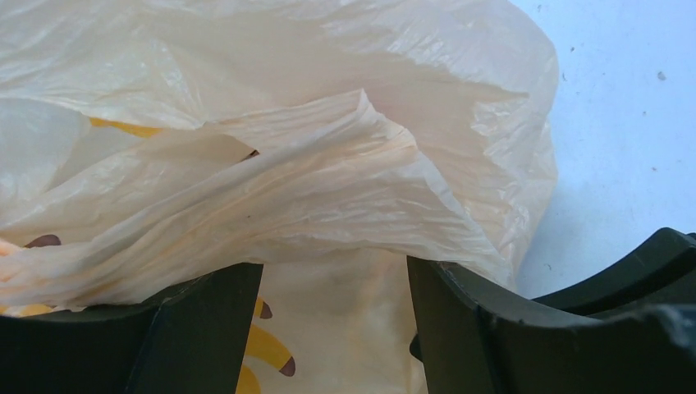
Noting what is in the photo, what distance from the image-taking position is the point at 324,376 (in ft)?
0.596

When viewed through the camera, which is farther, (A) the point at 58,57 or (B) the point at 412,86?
(B) the point at 412,86

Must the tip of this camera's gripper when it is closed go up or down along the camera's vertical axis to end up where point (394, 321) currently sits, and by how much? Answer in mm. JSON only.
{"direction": "down", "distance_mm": 47}

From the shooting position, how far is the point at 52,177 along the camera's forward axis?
0.471ft

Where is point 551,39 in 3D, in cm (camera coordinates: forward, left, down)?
(28.2, -16.5, -13.0)

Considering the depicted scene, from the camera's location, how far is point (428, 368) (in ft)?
0.360

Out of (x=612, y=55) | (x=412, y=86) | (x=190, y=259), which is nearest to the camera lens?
(x=190, y=259)

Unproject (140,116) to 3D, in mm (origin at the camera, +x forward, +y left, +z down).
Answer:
(149, 87, -36)

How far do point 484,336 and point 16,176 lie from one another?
0.176 meters

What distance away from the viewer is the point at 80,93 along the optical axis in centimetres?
14.5

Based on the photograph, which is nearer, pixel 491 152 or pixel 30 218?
pixel 30 218

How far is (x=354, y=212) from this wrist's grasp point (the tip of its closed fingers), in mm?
37

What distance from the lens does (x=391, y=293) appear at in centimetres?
19.0

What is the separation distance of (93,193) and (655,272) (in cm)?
22.0

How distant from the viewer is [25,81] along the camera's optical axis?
0.457ft

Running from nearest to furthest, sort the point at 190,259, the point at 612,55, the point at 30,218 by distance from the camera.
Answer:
the point at 190,259 < the point at 30,218 < the point at 612,55

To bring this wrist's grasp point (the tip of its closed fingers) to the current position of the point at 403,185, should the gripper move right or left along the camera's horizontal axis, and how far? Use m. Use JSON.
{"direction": "right", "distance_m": 0.024}

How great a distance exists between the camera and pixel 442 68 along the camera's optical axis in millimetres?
190

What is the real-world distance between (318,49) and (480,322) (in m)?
0.152

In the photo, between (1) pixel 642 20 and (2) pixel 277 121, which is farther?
(1) pixel 642 20

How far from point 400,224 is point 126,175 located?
103 millimetres

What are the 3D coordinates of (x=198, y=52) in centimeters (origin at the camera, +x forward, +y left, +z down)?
(16.1, 6.8, -6.8)

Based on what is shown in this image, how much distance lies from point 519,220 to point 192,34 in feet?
0.731

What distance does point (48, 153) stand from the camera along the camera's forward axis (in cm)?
14.4

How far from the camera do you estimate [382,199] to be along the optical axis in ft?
0.381

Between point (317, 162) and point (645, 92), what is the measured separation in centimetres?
37.7

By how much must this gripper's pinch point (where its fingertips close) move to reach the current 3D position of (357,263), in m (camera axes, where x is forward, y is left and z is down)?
(0.037, -0.011, 0.016)
